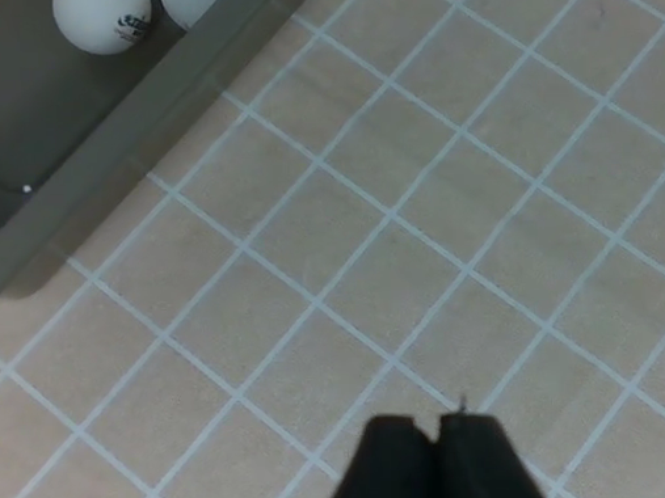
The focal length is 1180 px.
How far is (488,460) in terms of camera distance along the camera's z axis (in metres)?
0.10

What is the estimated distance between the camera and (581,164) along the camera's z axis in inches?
18.92

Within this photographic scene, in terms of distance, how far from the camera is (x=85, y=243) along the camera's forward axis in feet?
1.62

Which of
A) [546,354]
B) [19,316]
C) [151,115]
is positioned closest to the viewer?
[151,115]

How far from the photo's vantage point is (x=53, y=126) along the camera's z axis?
510 mm

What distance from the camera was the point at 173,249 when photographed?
1.599 ft

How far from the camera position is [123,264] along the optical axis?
0.49 metres

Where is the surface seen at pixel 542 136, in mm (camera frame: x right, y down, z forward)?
(87, -47, 487)

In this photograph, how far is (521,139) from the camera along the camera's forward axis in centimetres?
48.7

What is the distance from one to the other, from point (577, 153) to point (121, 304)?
0.20 m

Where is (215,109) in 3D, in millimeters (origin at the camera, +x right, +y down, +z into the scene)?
(-50, -60, 508)

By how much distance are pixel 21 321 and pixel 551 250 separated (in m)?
0.21

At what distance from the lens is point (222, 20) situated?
1.371ft

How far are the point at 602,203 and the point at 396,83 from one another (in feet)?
0.33

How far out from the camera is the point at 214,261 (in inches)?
19.04

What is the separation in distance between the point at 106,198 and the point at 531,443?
190 millimetres

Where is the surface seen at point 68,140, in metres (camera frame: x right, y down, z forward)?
(-0.111, -0.046, 0.507)

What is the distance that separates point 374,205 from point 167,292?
9.1 cm

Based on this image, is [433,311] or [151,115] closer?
[151,115]

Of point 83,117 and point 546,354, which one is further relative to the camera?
point 83,117

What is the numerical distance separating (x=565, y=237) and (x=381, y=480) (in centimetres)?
38.2

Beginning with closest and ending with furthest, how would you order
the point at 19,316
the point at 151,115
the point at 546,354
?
the point at 151,115 → the point at 546,354 → the point at 19,316
